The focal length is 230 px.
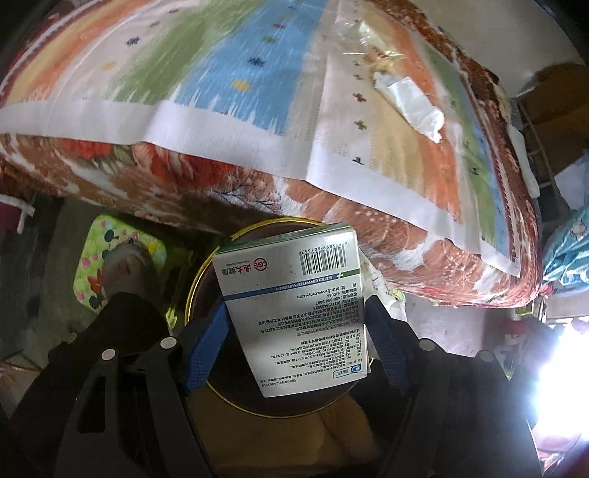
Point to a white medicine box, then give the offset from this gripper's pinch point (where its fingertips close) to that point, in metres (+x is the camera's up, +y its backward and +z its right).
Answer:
(295,309), offset (0.002, 0.023, -0.001)

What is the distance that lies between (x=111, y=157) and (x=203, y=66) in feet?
0.462

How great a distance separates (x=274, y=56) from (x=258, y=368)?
329 millimetres

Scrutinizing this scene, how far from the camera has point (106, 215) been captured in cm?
37.5

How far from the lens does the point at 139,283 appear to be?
1.110ft

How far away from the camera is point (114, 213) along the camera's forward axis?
0.390m

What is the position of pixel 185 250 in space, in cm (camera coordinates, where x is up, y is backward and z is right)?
(-1.9, -55.7, -30.4)

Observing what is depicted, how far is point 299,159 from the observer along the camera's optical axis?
0.669 feet

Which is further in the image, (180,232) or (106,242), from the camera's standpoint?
(180,232)

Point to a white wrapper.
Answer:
(412, 99)

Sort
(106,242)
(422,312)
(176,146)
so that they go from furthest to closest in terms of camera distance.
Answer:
1. (422,312)
2. (106,242)
3. (176,146)

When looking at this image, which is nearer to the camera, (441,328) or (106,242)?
(106,242)

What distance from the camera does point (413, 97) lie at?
265 millimetres

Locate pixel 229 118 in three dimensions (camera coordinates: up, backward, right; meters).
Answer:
(0.117, -0.183, -0.064)

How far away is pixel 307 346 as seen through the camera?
0.371 feet

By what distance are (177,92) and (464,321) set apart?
1.731 metres

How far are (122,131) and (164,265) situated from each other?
342mm

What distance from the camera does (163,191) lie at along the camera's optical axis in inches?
9.03

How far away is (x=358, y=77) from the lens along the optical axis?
0.266m

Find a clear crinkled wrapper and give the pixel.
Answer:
[368,48]
